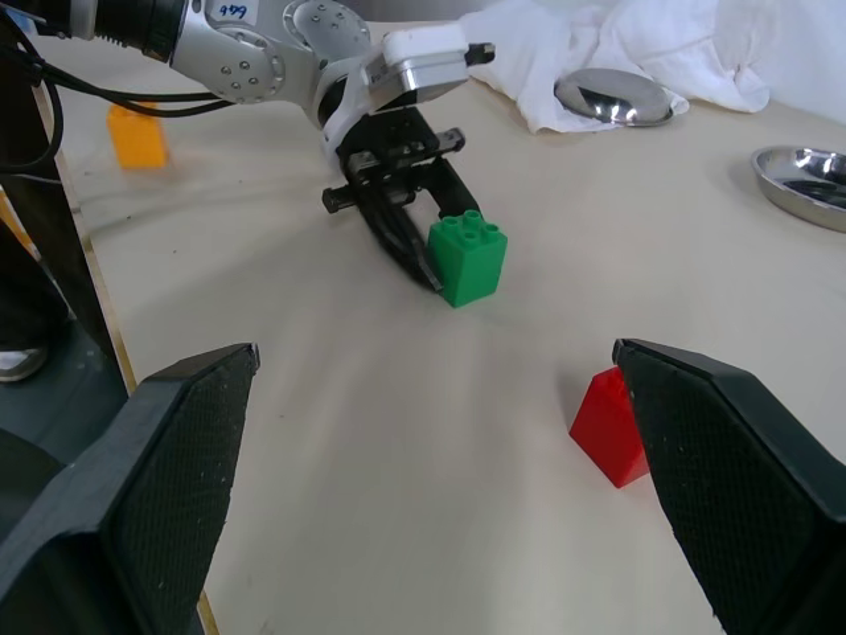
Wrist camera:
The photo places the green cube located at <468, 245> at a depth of 11 in.
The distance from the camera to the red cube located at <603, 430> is 8 in.
